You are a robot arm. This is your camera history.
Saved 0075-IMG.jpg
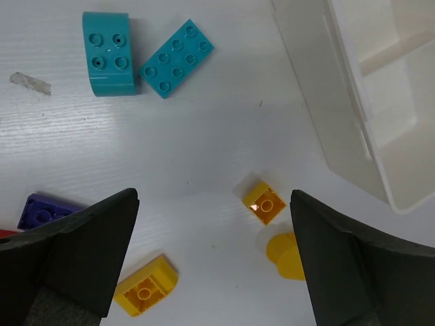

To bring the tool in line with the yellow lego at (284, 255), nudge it right.
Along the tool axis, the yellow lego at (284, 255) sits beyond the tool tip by 2cm.
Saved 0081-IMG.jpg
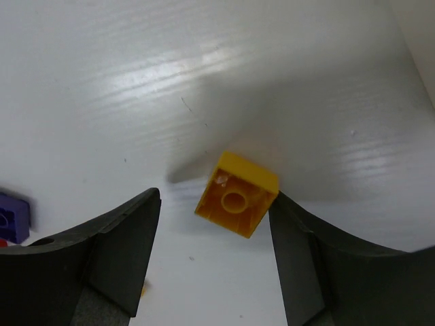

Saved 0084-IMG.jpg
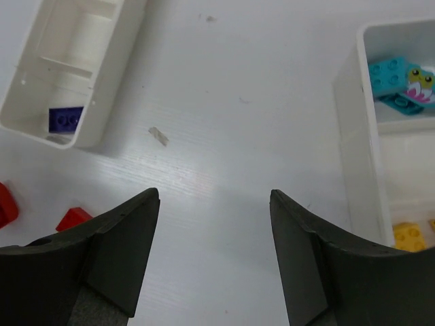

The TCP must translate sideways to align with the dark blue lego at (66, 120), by 19cm to the left.
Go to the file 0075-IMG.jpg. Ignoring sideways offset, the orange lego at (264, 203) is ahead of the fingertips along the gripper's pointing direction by 6cm.
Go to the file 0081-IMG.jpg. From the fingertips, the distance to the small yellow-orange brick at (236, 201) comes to 2cm.
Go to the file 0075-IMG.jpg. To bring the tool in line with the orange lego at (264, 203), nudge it right.
